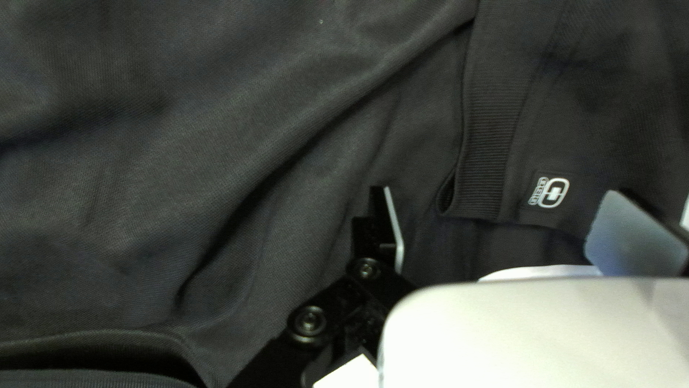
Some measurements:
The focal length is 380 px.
Of the two, the shirt seen at (301, 143) and the point at (484, 189), which is closest to the camera? Use a full sentence. Comparing the shirt seen at (301, 143) with the point at (484, 189), the nearer to the camera is the shirt seen at (301, 143).
Which of these two is further from the camera: the point at (16, 29), the point at (399, 122)? Use a full sentence. In terms of distance to the camera, between the point at (16, 29) and the point at (399, 122) the larger belongs to the point at (399, 122).
Estimate how far from the lens the point at (669, 298) is. Give it in metres. Use a full sentence. The depth of the point at (669, 298) is 0.073 meters.
Along the viewing direction, how far away is the point at (78, 300)? Give it in metres. Use a full sentence. The distance between the camera and the point at (78, 300) comes out to 0.169 meters.
Is the point at (455, 104) further away from the camera than the point at (239, 146)? Answer yes or no. yes
